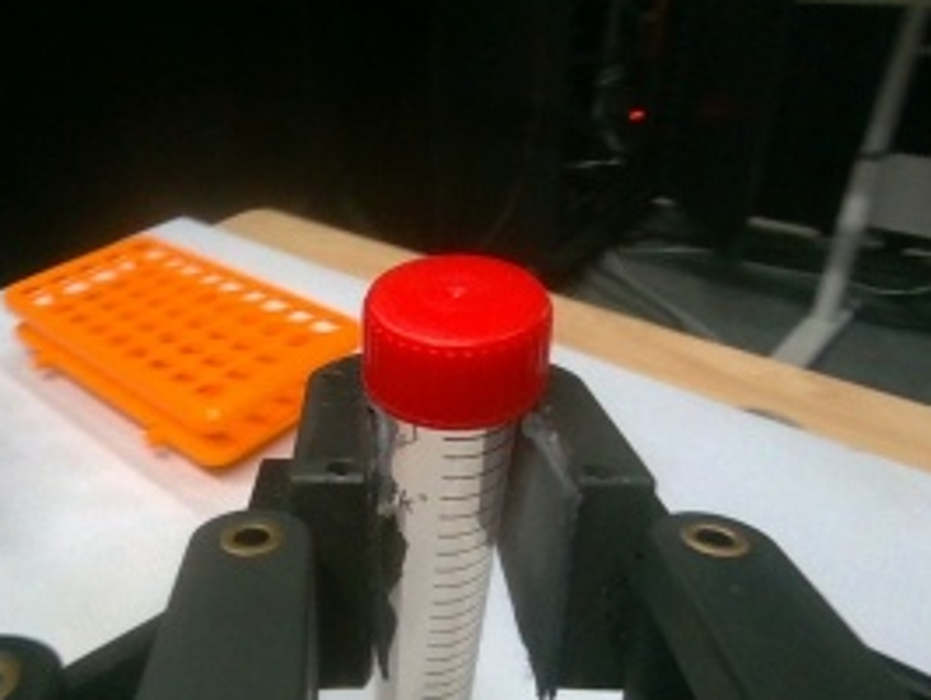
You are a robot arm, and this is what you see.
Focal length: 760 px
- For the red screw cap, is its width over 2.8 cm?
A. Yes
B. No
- B.
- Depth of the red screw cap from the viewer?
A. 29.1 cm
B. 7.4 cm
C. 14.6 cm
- B.
